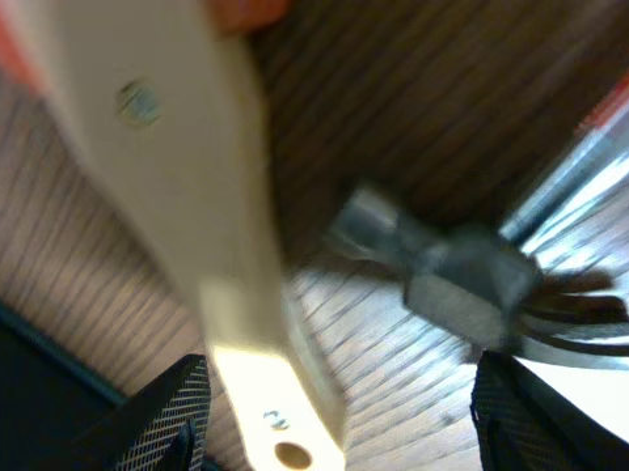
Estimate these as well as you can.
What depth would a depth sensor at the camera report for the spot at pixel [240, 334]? 9.3 centimeters.
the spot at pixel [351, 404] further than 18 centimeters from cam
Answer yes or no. No.
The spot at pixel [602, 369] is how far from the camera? 9.4 centimeters.
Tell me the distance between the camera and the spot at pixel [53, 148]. 10.1 centimeters.
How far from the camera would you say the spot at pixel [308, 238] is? 9.7 centimeters.
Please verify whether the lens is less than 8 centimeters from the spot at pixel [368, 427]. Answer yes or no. No.
